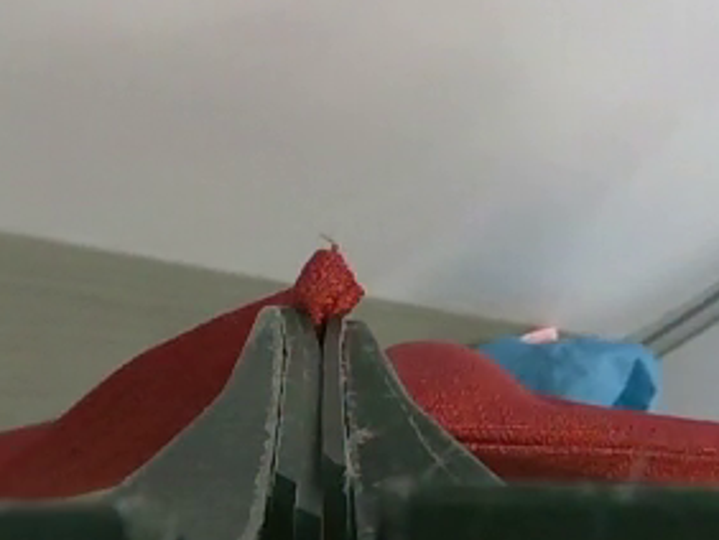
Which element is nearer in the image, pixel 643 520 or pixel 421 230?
pixel 643 520

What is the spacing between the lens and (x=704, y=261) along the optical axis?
1.040m

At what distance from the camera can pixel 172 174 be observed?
74.4 cm

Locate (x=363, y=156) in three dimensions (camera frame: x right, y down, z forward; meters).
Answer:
(0.003, -0.089, 0.775)

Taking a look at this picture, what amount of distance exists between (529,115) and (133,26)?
1.040 feet

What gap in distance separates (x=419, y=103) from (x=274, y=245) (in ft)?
0.641

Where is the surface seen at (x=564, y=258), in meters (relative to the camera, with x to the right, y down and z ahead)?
(0.198, -0.012, 0.974)

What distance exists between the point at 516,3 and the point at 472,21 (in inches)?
1.23

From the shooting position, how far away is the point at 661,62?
29.61 inches

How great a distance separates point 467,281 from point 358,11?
39.2 cm

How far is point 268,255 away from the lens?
863mm

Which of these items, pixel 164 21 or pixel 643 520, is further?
pixel 164 21

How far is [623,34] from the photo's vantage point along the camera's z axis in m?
0.715

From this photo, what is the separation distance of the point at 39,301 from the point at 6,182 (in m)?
0.093

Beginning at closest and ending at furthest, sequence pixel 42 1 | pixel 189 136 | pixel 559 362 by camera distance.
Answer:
pixel 42 1
pixel 189 136
pixel 559 362

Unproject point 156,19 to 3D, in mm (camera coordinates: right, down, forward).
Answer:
(-126, -157, 613)

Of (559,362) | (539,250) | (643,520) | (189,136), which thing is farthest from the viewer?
(539,250)

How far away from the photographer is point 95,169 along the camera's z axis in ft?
2.365

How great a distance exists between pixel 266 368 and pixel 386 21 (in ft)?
1.870

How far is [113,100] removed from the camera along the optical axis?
2.184 ft

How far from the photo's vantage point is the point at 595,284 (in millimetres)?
1034

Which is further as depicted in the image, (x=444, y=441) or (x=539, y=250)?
(x=539, y=250)

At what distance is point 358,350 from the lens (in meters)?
0.121
